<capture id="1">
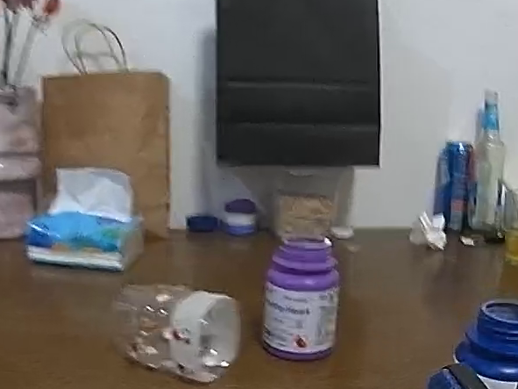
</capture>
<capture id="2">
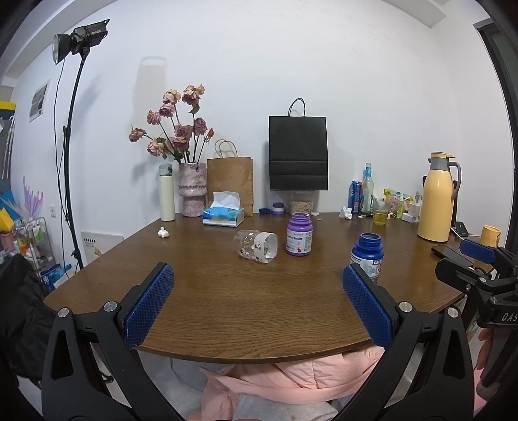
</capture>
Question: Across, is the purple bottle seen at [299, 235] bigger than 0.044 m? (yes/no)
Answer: yes

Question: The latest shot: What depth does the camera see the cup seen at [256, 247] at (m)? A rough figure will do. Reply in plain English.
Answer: Judging by eye, the cup seen at [256, 247] is 0.43 m from the camera.

